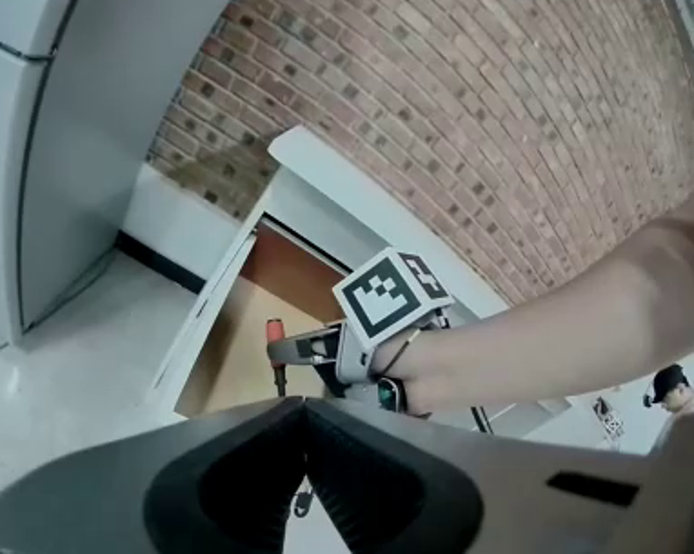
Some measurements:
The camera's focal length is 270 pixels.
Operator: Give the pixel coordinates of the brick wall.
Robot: <487, 71>
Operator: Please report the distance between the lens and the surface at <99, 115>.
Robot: 340 mm
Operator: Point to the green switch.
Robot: There isn't a green switch in this view.
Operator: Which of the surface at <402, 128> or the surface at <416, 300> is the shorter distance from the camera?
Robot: the surface at <416, 300>
